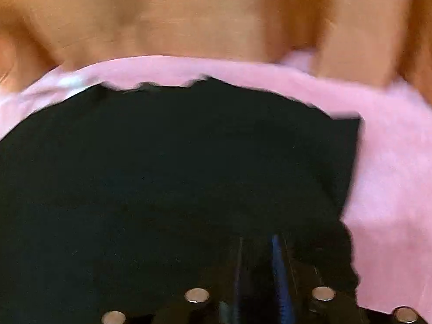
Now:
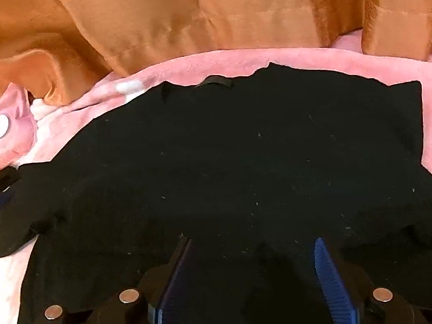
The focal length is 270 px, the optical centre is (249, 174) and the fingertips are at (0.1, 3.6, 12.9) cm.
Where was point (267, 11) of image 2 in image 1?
[213, 18]
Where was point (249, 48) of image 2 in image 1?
[192, 56]
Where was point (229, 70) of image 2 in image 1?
[166, 78]
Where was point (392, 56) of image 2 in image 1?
[345, 80]
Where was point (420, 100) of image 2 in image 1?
[357, 139]
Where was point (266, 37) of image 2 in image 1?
[210, 46]
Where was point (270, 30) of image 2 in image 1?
[214, 39]
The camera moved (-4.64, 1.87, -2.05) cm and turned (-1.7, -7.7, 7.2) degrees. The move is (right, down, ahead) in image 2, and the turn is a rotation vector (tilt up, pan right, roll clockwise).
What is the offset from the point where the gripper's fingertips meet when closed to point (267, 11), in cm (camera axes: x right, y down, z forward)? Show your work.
In image 1: (213, 18)
Lens distortion: too large to triangulate
Depth by eye ≈ 27.1 cm
Right of the camera ≈ 2.0 cm
Down from the camera ≈ -18.9 cm
From the fingertips = (right, down, depth) - fingertips = (2.0, -18.9, 27.1) - (0.1, 3.6, 12.9) = (1.9, -22.5, 14.2) cm
Is that point where the fingertips would close? no
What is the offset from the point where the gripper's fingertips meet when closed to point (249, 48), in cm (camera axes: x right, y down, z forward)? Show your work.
In image 1: (192, 56)
Lens distortion: too large to triangulate
Depth by eye ≈ 30.6 cm
Right of the camera ≈ 0.0 cm
Down from the camera ≈ -15.6 cm
From the fingertips = (right, down, depth) - fingertips = (0.0, -15.6, 30.6) - (0.1, 3.6, 12.9) = (-0.1, -19.2, 17.7) cm
Is that point where the fingertips would close? no
